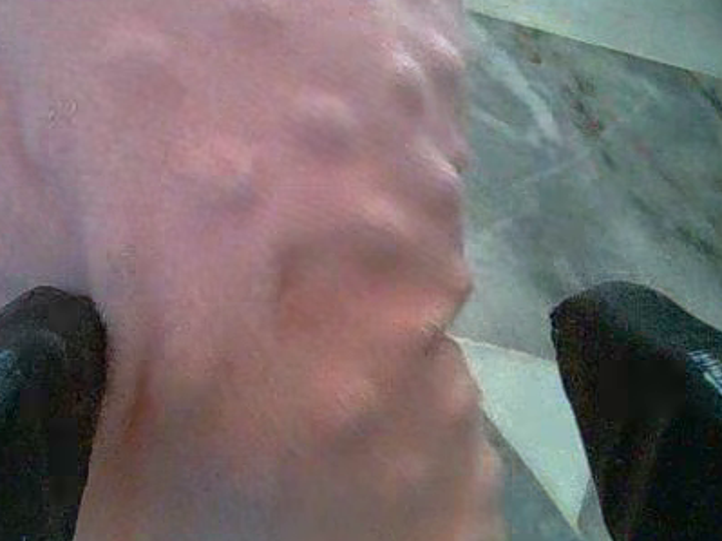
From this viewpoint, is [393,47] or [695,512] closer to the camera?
[695,512]

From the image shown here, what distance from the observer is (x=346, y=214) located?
0.347ft

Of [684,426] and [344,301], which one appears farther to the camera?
[344,301]

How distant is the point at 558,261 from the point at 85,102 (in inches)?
19.78

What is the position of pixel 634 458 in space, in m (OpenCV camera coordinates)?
(0.030, 0.021, 0.086)

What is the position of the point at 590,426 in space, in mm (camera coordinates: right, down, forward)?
(29, 20, 98)

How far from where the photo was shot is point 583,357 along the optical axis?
0.323 feet

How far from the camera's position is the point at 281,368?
0.100 m

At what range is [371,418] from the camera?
11.3cm

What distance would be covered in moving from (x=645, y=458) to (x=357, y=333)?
4.1 cm

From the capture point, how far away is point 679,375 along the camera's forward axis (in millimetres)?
76

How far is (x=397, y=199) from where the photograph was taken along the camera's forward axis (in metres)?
0.115

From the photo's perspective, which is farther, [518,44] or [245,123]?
[518,44]

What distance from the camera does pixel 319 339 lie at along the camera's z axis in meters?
0.102

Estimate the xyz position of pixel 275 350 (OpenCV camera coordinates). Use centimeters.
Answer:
(-1.1, 1.1, 9.8)

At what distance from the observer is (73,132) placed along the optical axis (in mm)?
93

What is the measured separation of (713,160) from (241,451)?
2.094ft

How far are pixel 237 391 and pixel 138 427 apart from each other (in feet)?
0.050

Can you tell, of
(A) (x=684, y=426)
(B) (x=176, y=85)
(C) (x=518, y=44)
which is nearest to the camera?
(A) (x=684, y=426)

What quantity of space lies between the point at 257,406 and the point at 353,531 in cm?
2.9

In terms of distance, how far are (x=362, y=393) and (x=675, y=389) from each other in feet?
0.155

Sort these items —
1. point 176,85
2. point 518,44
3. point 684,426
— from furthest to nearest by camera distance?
point 518,44, point 176,85, point 684,426

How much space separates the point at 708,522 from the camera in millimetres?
73
